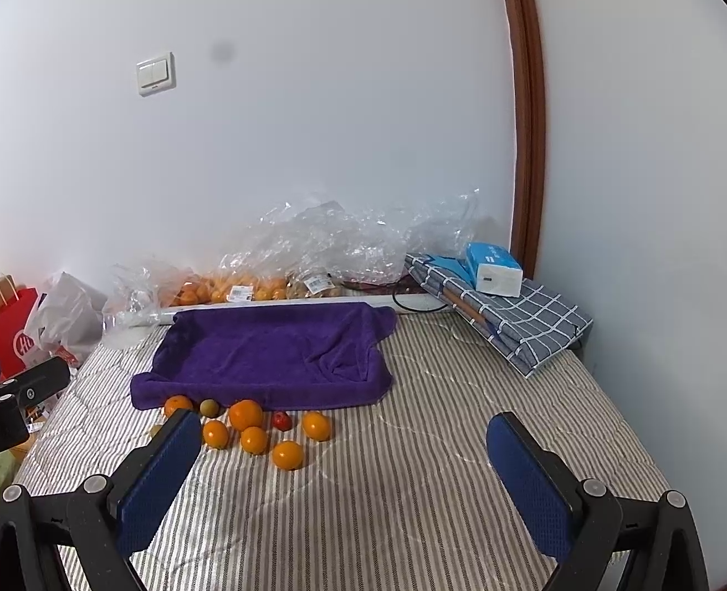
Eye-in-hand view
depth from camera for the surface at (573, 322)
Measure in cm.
Around 52.3 centimeters
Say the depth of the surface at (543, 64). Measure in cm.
Around 54.6 centimeters
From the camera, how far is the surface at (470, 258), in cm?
Around 66.6 centimeters
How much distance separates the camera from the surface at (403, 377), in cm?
Around 47.2 centimeters
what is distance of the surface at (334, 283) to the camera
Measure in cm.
Around 67.5 centimeters
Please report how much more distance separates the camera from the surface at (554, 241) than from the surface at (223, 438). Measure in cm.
Around 30.9 centimeters
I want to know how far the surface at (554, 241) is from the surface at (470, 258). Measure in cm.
Around 21.1 centimeters
